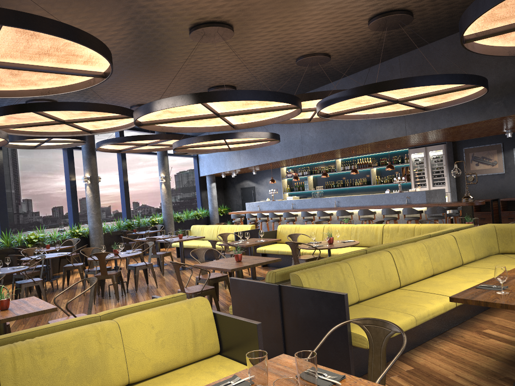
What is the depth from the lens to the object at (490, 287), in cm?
362.9
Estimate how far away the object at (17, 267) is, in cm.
789.6
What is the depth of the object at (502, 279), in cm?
345.8
